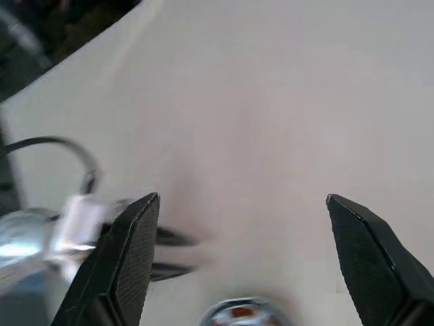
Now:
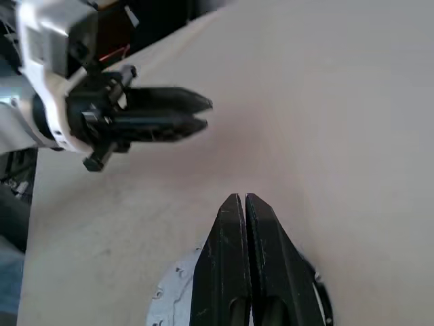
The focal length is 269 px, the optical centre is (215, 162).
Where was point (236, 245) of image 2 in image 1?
on the gripper
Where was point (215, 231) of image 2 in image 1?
on the gripper
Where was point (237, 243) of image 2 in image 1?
on the gripper
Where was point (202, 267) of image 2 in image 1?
on the gripper
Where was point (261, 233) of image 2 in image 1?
on the gripper
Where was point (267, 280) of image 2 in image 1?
on the gripper
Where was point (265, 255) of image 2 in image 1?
on the gripper
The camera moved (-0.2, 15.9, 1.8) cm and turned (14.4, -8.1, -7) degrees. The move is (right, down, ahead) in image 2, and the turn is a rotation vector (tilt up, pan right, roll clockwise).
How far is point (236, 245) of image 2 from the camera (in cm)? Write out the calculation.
In image 1: it moves with the camera, so can't triangulate
Depth by eye ≈ 6.8 cm
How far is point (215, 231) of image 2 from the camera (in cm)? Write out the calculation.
In image 1: it moves with the camera, so can't triangulate
Depth by eye ≈ 7.5 cm
